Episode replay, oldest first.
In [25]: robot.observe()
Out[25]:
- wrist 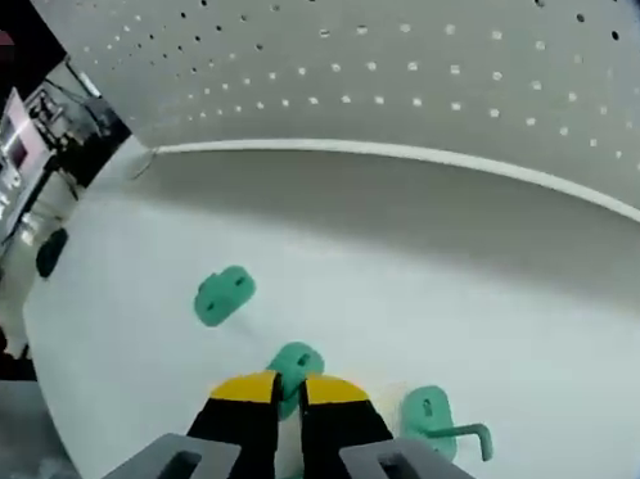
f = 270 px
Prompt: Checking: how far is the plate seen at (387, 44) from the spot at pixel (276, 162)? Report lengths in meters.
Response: 0.142 m.

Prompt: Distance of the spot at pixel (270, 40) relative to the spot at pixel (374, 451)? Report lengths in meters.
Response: 0.216 m.

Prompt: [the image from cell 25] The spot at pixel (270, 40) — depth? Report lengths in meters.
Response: 0.146 m.

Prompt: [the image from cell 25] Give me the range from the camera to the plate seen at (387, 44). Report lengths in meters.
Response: 0.125 m.

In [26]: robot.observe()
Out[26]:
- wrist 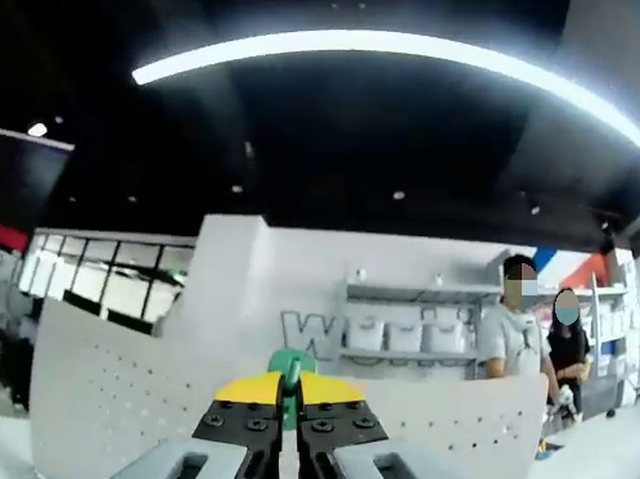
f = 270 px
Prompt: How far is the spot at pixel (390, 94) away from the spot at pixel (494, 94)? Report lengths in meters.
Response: 0.738 m.

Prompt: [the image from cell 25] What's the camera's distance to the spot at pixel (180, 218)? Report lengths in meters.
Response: 0.234 m.

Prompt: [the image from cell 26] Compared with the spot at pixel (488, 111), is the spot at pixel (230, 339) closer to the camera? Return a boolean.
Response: False

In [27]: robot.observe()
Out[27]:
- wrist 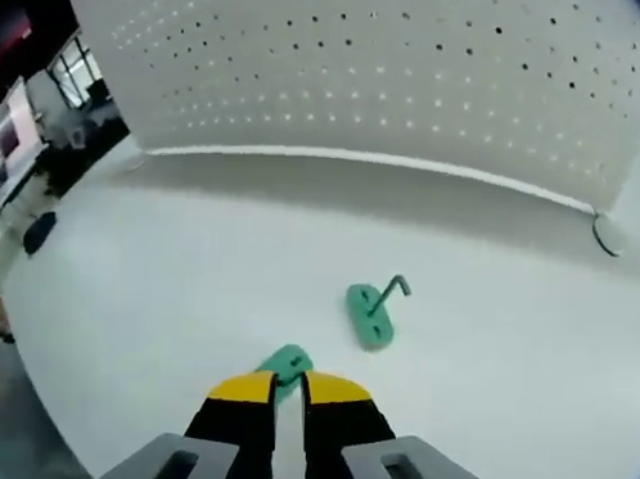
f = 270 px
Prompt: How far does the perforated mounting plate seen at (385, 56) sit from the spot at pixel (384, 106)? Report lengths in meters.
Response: 0.050 m.

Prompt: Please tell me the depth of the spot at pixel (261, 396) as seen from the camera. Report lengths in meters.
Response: 0.080 m.

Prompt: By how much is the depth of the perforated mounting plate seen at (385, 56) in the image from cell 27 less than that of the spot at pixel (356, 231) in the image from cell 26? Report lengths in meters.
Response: 2.849 m.

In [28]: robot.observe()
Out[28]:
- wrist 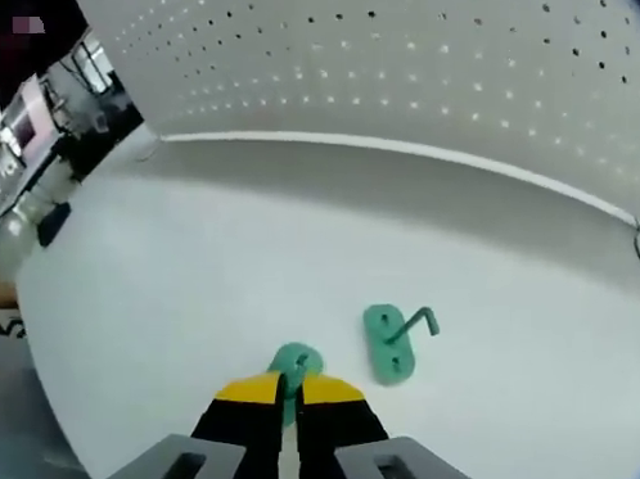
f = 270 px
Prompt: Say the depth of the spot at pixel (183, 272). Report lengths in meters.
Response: 0.201 m.

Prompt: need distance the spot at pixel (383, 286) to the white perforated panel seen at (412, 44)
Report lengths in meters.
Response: 0.173 m.

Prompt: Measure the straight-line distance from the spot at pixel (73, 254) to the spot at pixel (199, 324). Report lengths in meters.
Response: 0.273 m.

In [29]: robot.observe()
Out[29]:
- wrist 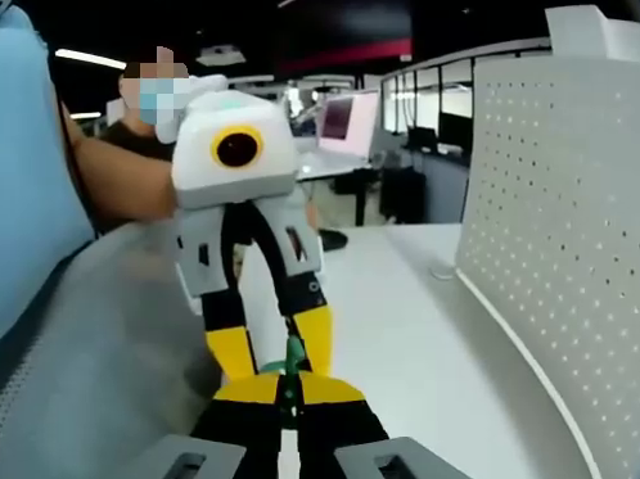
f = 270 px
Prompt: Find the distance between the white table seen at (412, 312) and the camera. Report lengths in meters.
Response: 0.370 m.

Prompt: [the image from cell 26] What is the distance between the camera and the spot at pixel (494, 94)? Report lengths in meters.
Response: 1.339 m.

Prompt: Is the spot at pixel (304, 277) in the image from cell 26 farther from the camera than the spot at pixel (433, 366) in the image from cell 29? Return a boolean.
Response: True

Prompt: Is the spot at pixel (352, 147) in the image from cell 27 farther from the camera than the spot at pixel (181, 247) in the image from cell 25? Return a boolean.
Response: True

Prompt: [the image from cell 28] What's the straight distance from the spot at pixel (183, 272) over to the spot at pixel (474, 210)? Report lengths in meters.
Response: 0.235 m.

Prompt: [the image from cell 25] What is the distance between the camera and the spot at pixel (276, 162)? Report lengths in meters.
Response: 0.234 m.

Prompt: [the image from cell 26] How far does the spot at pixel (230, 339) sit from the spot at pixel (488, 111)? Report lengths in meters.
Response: 2.927 m.

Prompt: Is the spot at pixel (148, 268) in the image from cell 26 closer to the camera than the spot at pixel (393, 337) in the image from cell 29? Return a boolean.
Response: False

